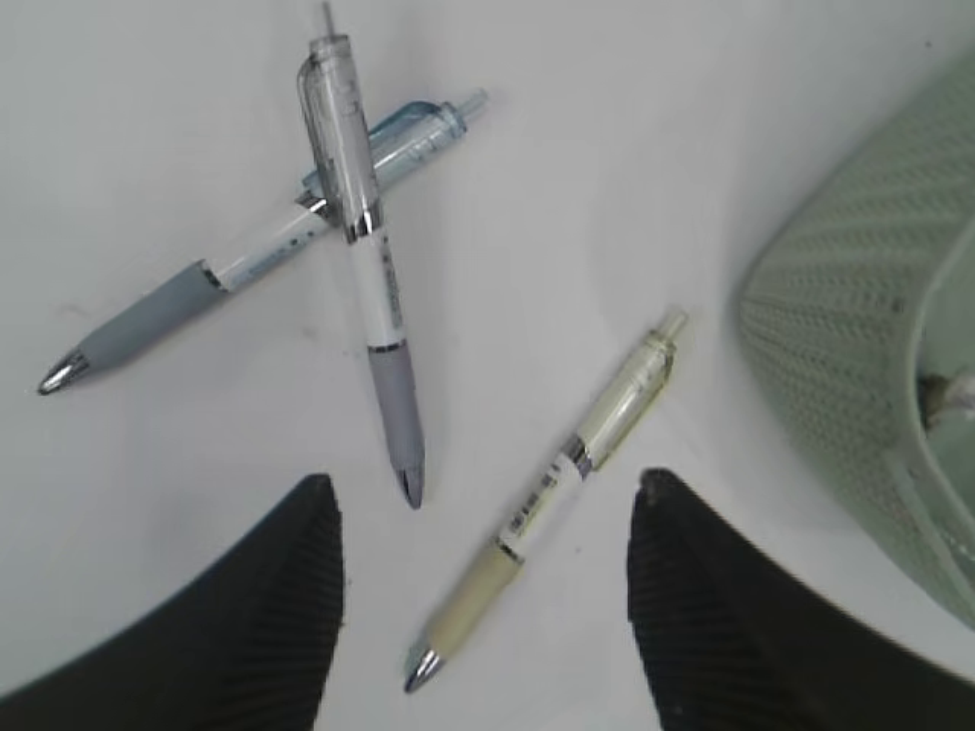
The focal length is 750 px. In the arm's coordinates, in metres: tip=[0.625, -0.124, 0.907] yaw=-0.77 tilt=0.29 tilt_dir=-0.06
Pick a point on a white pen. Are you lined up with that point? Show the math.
White pen: pixel (363, 259)
Spot straight below the gripper: (399, 341)
Error right in the image ~ -0.010 m
Error up in the image ~ 0.024 m
Image right, in the arm's axes = (cos(yaw), sin(yaw)) = (cos(-0.77), sin(-0.77)) = (0.718, -0.696)
Image up, in the arm's axes = (-sin(yaw), cos(yaw)) = (0.696, 0.718)
Move = error right * image right + error up * image up = -0.010 * (0.718, -0.696) + 0.024 * (0.696, 0.718) = (0.010, 0.024) m
Goal = tip + move = (0.625, -0.124) + (0.010, 0.024) = (0.635, -0.100) m
Distance to move = sqrt(0.010**2 + 0.024**2) = 0.026 m
Lined up (within 0.02 m)? 0.026 >= 0.02, so no
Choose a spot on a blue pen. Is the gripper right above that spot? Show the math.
Blue pen: pixel (252, 252)
Spot straight below the gripper: (399, 341)
Error right in the image ~ -0.040 m
Error up in the image ~ 0.025 m
Image right, in the arm's axes = (cos(yaw), sin(yaw)) = (cos(-0.77), sin(-0.77)) = (0.718, -0.696)
Image up, in the arm's axes = (-sin(yaw), cos(yaw)) = (0.696, 0.718)
Move = error right * image right + error up * image up = -0.040 * (0.718, -0.696) + 0.025 * (0.696, 0.718) = (-0.011, 0.046) m
Goal = tip + move = (0.625, -0.124) + (-0.011, 0.046) = (0.614, -0.078) m
Distance to move = sqrt((-0.011)**2 + 0.046**2) = 0.047 m
Lined up (within 0.02 m)? 0.047 >= 0.02, so no
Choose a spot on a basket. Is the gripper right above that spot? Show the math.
Basket: pixel (869, 367)
Spot straight below the gripper: (399, 341)
Error right in the image ~ 0.100 m
Error up in the image ~ 0.004 m
Image right, in the arm's axes = (cos(yaw), sin(yaw)) = (cos(-0.77), sin(-0.77)) = (0.718, -0.696)
Image up, in the arm's axes = (-sin(yaw), cos(yaw)) = (0.696, 0.718)
Move = error right * image right + error up * image up = 0.100 * (0.718, -0.696) + 0.004 * (0.696, 0.718) = (0.075, -0.067) m
Goal = tip + move = (0.625, -0.124) + (0.075, -0.067) = (0.700, -0.191) m
Distance to move = sqrt(0.075**2 + (-0.067)**2) = 0.101 m
Lined up (within 0.02 m)? 0.101 >= 0.02, so no
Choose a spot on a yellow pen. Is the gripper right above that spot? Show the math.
Yellow pen: pixel (556, 488)
Spot straight below the gripper: (399, 341)
Error right in the image ~ 0.049 m
Error up in the image ~ -0.052 m
Image right, in the arm's axes = (cos(yaw), sin(yaw)) = (cos(-0.77), sin(-0.77)) = (0.718, -0.696)
Image up, in the arm's axes = (-sin(yaw), cos(yaw)) = (0.696, 0.718)
Move = error right * image right + error up * image up = 0.049 * (0.718, -0.696) + (-0.052) * (0.696, 0.718) = (-0.001, -0.071) m
Goal = tip + move = (0.625, -0.124) + (-0.001, -0.071) = (0.624, -0.195) m
Distance to move = sqrt((-0.001)**2 + (-0.071)**2) = 0.071 m
Lined up (within 0.02 m)? 0.071 >= 0.02, so no
